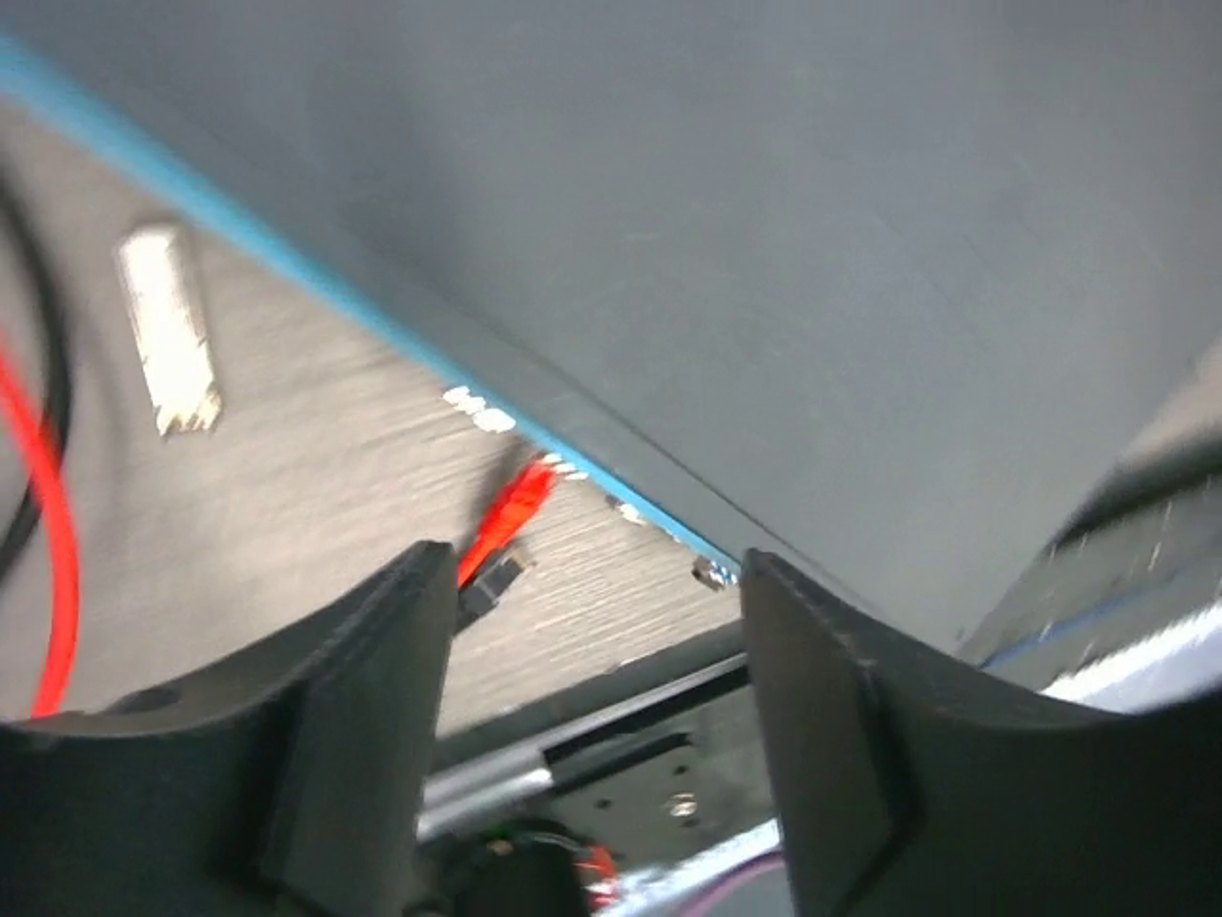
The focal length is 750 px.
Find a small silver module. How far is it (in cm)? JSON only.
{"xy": [155, 258], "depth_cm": 20.4}
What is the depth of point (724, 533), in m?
0.267
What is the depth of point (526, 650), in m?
0.311
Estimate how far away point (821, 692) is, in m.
0.089
